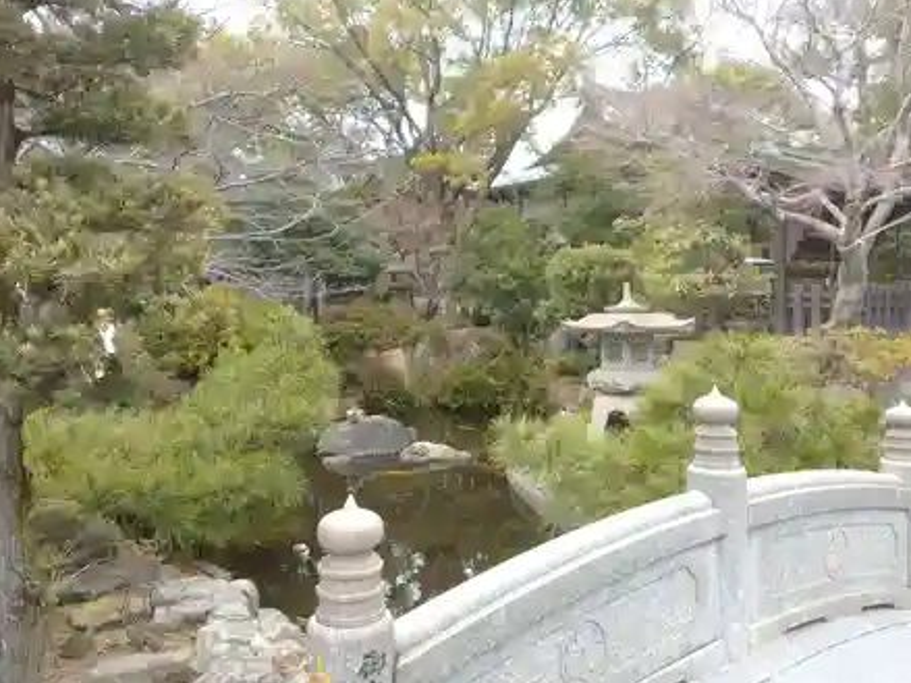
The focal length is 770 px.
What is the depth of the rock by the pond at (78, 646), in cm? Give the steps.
Edge pixels: (59, 646), (94, 646)
Actual size ≈ 22.6 cm
Size in pixels = 94 - 59 = 35 px
Depth = focal length × actual size / size in pixels = 770 × 22.6 / 35 = 497.2 cm
